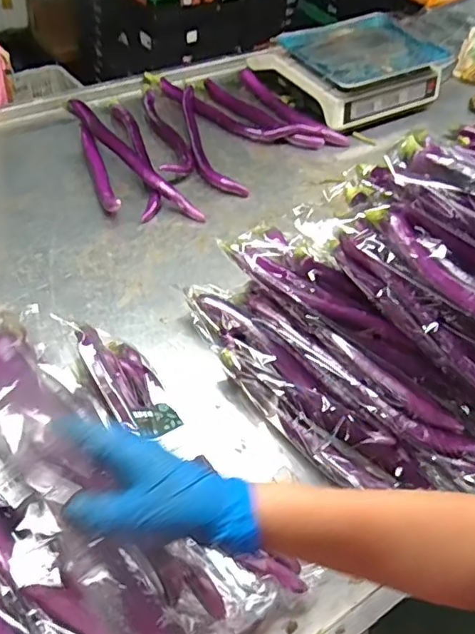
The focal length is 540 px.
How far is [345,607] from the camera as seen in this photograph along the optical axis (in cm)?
52.0

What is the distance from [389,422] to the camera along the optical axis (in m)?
0.64

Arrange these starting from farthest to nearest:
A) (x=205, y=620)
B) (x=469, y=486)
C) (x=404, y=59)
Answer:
(x=404, y=59), (x=469, y=486), (x=205, y=620)

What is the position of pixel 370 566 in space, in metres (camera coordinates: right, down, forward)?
(0.087, 0.164, 0.346)

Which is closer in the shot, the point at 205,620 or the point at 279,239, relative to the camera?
the point at 205,620

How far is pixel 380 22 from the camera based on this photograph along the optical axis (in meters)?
1.33

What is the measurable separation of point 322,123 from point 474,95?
1.374ft

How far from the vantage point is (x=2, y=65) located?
1.20 meters

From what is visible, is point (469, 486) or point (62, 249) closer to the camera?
point (469, 486)

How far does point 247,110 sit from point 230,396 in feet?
2.46

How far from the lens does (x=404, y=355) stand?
65.5cm

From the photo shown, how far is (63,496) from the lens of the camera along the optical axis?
377 millimetres

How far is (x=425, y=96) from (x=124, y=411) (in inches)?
43.76

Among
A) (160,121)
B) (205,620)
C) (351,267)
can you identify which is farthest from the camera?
(160,121)

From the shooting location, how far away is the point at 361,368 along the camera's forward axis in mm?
666

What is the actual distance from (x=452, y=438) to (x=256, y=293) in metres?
0.32

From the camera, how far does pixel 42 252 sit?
83.8 cm

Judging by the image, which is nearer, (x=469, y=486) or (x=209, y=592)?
(x=209, y=592)

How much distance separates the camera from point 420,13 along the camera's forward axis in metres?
1.76

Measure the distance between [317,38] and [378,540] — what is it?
1.21m

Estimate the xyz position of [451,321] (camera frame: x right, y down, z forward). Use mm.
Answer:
(241, 7, 624)

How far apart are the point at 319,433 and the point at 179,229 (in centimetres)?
44.9

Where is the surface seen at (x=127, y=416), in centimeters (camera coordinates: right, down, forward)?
(-11.5, 10.3, 54.7)
